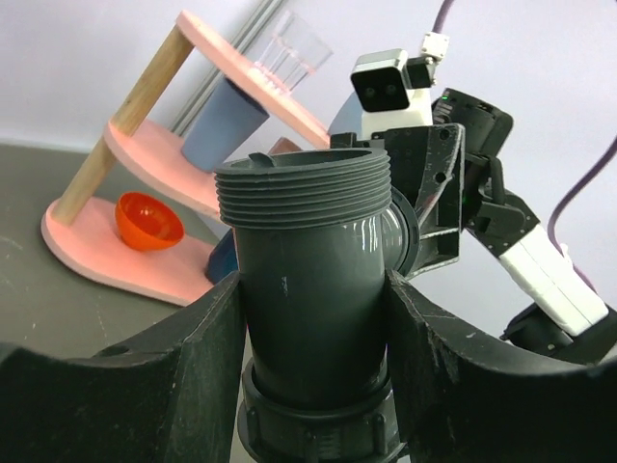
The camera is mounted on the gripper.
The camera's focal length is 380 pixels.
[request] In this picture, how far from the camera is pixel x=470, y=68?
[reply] roughly 744 mm
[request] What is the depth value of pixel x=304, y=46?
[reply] roughly 510 mm
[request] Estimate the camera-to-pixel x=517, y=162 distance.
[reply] roughly 741 mm
